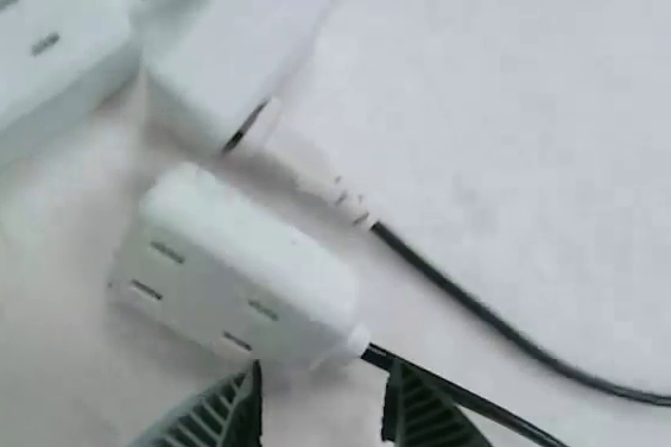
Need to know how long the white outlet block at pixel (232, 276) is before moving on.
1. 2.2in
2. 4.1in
1
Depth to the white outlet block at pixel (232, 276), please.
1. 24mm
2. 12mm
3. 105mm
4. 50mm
3
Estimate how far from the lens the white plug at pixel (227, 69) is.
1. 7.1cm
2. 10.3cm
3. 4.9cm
2
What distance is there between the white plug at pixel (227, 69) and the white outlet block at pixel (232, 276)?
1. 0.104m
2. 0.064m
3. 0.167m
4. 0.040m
4
